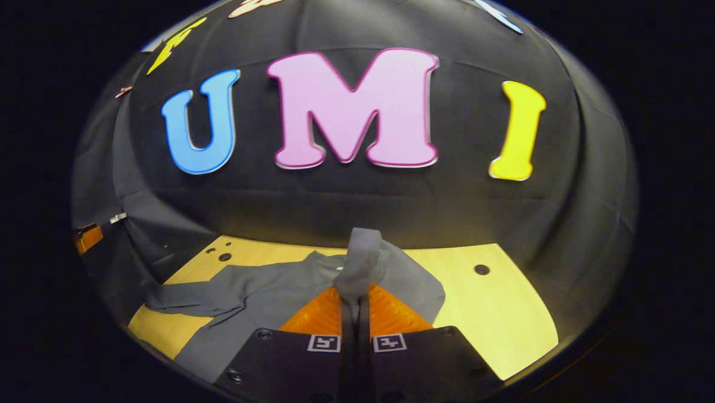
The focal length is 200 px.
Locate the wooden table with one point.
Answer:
(493, 316)

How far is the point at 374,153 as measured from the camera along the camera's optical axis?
1.294 ft

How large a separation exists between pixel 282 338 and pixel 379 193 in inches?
16.27

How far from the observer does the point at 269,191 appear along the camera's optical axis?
0.453 metres

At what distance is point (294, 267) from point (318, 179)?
29.8cm

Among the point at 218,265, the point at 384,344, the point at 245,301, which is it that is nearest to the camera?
the point at 384,344

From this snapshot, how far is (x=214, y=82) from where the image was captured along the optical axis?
277 mm

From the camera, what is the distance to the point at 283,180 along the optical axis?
1.421 ft

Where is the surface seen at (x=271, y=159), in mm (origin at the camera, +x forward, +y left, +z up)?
(400, 197, 108)

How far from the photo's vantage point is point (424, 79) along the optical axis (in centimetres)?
30.1

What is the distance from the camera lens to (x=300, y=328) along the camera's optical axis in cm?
7.4

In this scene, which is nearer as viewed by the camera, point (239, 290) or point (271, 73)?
point (271, 73)

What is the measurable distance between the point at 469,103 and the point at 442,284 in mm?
502

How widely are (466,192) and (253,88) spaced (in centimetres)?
58.8

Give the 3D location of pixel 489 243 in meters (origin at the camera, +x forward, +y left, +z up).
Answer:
(0.561, -0.479, -0.172)

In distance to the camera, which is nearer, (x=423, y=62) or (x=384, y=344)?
(x=384, y=344)

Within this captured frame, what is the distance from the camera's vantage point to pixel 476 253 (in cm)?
52.7

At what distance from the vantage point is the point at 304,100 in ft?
1.088
